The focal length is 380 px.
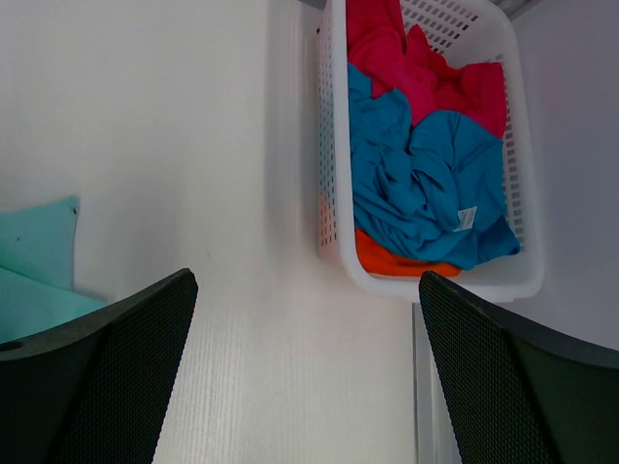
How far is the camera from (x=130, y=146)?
12.93 inches

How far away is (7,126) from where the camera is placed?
290 mm

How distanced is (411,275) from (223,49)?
292 mm

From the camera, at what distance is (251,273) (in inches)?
14.12

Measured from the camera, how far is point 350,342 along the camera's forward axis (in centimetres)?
39.5

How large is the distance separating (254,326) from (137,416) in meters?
0.254

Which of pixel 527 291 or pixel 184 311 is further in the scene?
pixel 527 291

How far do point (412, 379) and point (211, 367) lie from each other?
0.738ft

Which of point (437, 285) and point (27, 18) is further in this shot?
point (27, 18)

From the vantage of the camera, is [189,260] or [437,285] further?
[189,260]

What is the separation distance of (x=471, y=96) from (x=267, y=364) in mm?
393

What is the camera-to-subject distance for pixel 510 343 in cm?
8.1

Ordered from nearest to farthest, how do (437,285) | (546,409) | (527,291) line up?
(546,409) → (437,285) → (527,291)

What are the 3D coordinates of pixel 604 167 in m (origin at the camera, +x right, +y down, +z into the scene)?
(0.297, -0.065, 0.378)

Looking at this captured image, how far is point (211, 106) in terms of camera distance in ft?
1.208

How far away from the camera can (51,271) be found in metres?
0.285

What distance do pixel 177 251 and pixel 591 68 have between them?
0.458m

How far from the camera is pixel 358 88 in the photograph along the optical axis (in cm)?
40.8

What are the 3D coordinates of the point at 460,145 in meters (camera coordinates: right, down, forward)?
(0.165, -0.095, 0.417)

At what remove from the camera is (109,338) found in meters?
0.086

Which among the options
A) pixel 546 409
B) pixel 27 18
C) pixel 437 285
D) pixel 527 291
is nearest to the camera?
pixel 546 409

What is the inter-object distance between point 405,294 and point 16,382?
0.279 metres

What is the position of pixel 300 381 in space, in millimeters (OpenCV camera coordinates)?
(-9, 142, 363)
